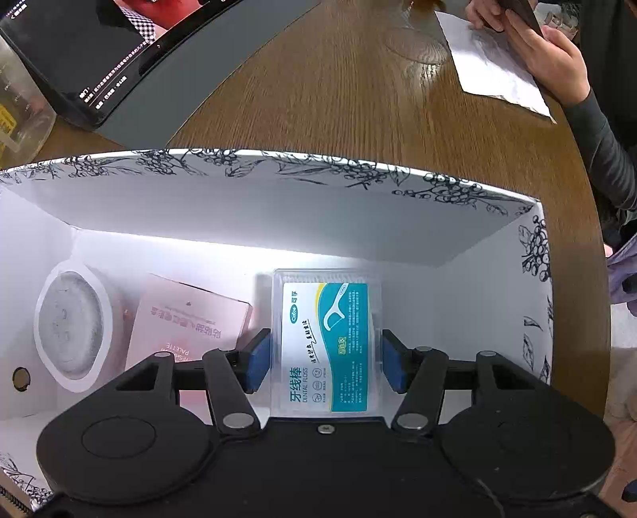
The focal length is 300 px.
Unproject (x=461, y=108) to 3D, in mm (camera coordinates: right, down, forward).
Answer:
(122, -141, 227)

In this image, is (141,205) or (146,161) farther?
(141,205)

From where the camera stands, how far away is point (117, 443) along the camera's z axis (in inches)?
1.70

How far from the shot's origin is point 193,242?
7.00 inches

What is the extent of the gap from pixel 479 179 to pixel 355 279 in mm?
145

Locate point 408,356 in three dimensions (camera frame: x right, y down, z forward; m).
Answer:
(0.031, 0.036, 0.109)

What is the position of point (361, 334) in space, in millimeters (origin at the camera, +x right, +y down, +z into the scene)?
(15, 33, 136)

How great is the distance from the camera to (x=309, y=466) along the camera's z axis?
4.7 cm

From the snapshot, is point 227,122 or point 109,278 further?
point 227,122

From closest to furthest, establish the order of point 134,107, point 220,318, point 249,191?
point 249,191 → point 220,318 → point 134,107

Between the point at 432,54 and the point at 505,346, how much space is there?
0.983 ft

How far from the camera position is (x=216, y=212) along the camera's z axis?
131mm

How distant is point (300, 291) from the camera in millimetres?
143

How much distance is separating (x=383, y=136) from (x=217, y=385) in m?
0.203

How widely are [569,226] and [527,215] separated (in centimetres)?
19.0

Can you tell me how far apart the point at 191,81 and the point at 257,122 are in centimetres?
9.6

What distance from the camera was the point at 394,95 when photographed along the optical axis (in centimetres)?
22.4

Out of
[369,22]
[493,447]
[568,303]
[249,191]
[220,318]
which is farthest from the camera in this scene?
[369,22]

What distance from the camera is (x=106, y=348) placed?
134mm

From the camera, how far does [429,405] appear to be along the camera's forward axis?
6.4 centimetres

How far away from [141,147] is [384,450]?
261 mm

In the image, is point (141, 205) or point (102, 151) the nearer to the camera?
point (141, 205)

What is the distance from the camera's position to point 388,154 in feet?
0.679
